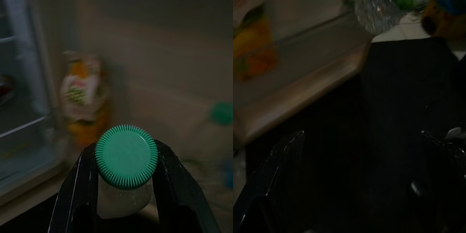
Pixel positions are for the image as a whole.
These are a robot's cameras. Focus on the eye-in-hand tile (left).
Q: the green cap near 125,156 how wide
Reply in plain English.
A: The width of the green cap near 125,156 is 28 millimeters.
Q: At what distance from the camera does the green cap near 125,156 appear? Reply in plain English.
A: The camera is separated from the green cap near 125,156 by 86 millimeters.
